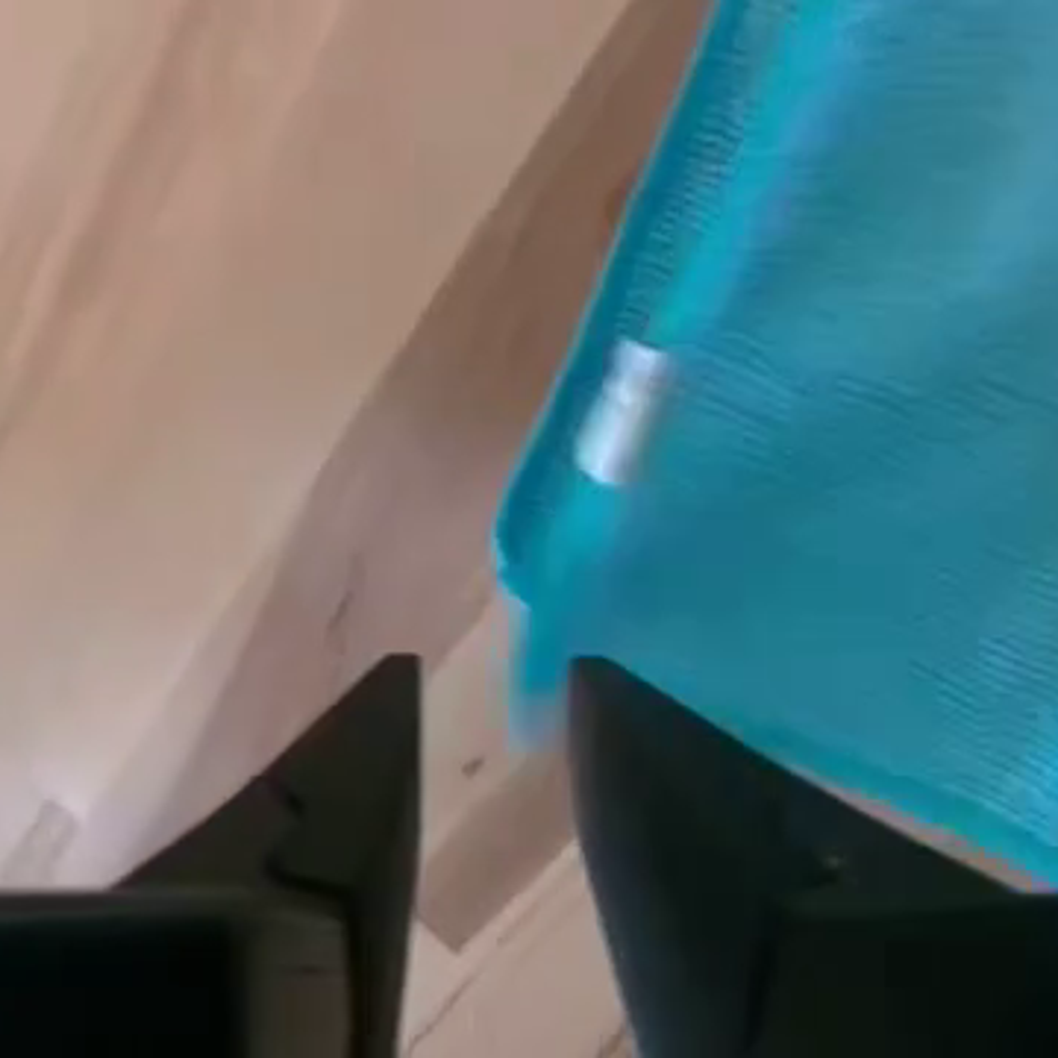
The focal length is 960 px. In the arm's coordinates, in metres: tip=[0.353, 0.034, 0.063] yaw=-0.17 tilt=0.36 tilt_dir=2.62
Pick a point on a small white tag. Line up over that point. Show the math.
Small white tag: pixel (624, 412)
Going straight down, the gripper lands at: (612, 553)
Error right in the image: about 0.002 m
Error up in the image: about 0.027 m
Image right, in the arm's axes = (cos(yaw), sin(yaw)) = (cos(-0.17), sin(-0.17)) = (0.986, -0.169)
Image up, in the arm's axes = (-sin(yaw), cos(yaw)) = (0.169, 0.986)
Move = error right * image right + error up * image up = 0.002 * (0.986, -0.169) + 0.027 * (0.169, 0.986) = (0.007, 0.026) m
Target = tip + move = (0.353, 0.034) + (0.007, 0.026) = (0.360, 0.060) m
Length of the move = sqrt(0.007^2 + 0.026^2) = 0.027 m
Lined up before moving (within 0.02 m)? 0.027 >= 0.02, so no
